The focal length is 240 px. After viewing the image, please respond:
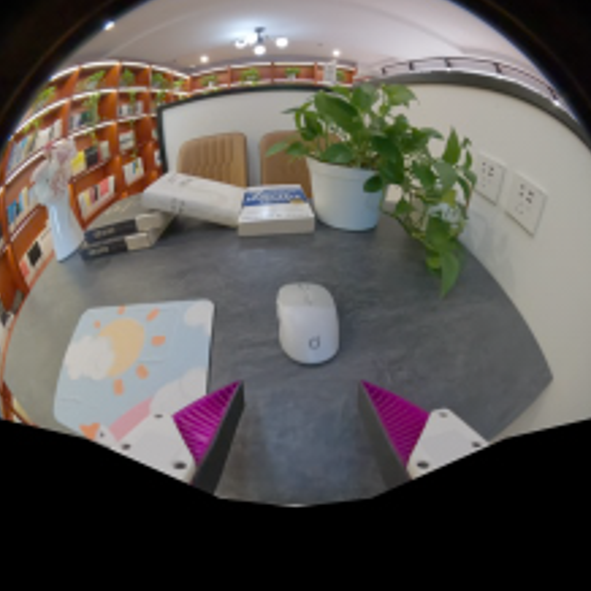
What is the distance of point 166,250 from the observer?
395mm

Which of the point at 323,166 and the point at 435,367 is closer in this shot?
the point at 435,367

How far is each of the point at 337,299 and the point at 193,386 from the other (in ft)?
0.660

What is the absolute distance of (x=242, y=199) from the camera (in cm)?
48.2

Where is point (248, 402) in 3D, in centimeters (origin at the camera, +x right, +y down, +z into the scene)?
(-4.4, 10.0, 20.3)

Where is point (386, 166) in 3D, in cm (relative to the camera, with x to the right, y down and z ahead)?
(13.5, -19.2, 29.7)

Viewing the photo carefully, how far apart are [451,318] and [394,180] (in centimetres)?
21.9

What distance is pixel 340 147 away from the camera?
278mm

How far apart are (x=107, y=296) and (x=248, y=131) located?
1.255 m

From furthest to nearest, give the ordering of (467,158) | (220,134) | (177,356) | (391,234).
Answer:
(220,134) → (391,234) → (467,158) → (177,356)

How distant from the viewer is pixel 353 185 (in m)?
0.364

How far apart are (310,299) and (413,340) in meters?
0.133

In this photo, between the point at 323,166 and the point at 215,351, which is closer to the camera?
the point at 215,351

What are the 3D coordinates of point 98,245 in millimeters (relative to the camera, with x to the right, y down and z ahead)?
(-443, -111, 383)

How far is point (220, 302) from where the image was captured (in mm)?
299

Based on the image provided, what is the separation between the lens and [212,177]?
3.786 ft

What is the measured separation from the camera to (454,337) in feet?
0.829

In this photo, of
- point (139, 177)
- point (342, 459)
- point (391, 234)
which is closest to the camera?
point (342, 459)

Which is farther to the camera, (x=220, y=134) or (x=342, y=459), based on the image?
(x=220, y=134)

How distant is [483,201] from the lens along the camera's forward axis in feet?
1.122

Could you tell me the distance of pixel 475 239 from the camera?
396 millimetres

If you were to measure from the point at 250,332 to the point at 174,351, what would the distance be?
0.092 meters

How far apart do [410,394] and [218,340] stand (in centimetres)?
21.5
